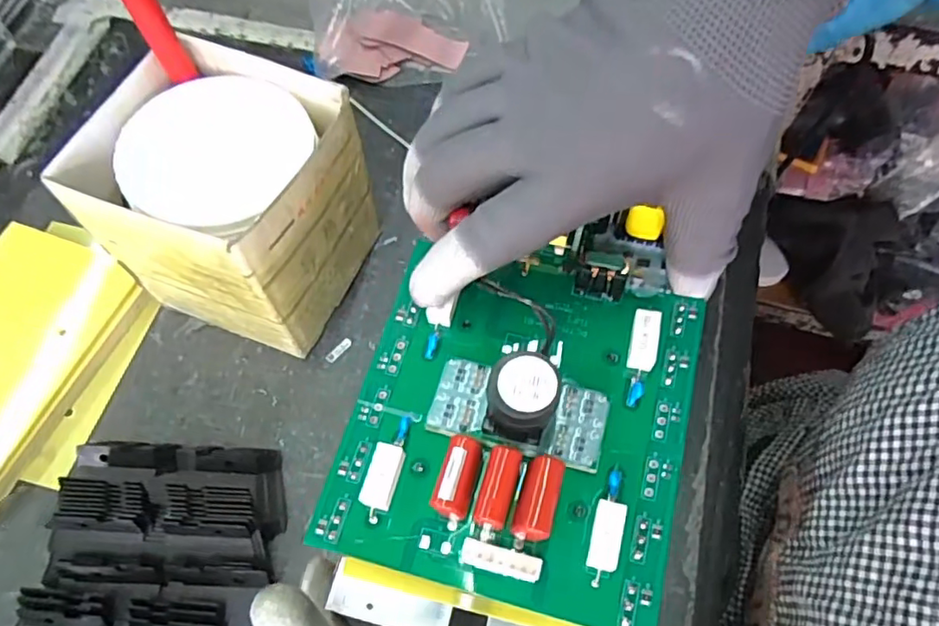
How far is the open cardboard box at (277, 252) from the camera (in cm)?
33.6
